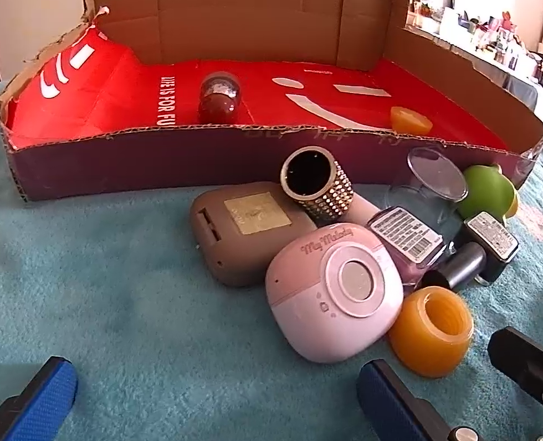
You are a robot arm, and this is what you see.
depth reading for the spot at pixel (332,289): 4 inches.
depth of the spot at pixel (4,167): 7 inches.
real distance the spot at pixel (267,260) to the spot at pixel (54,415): 4 inches.
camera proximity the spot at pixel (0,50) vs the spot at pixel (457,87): The spot at pixel (457,87).
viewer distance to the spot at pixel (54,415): 3 inches.
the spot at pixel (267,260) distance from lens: 5 inches.
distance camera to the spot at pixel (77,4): 39 inches.
